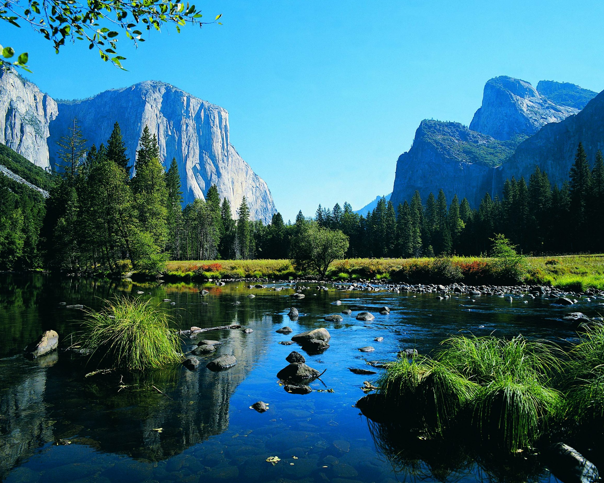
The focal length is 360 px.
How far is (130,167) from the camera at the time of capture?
66258 mm

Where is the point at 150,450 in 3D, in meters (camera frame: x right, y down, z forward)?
(-2.50, 3.46, 5.91)

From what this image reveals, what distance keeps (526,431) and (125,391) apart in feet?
27.3

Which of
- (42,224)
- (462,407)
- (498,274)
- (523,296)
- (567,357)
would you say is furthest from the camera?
(42,224)

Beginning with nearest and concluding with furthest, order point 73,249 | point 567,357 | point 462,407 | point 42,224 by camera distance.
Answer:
point 462,407
point 567,357
point 73,249
point 42,224

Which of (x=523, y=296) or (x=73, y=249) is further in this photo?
(x=73, y=249)

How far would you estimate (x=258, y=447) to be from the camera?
603 centimetres

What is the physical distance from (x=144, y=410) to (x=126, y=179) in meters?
51.0

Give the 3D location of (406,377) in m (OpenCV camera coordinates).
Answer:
(2.04, 2.65, 6.90)

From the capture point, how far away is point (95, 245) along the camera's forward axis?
45499 mm

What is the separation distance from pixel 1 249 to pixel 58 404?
71.6 m

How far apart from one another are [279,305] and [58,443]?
59.7ft

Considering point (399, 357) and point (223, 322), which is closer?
point (399, 357)

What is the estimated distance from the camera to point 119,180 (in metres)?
44.4

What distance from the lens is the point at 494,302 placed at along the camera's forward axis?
81.3 feet

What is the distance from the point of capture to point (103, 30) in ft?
14.1

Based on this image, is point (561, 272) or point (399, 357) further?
point (561, 272)

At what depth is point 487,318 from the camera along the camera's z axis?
60.2ft

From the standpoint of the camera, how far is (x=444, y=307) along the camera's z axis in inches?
894

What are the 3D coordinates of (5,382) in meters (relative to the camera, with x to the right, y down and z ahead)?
(-7.18, 3.44, 8.78)

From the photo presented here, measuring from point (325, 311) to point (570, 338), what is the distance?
11997mm

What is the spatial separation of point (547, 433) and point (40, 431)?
8.81 m

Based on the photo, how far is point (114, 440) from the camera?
621 centimetres
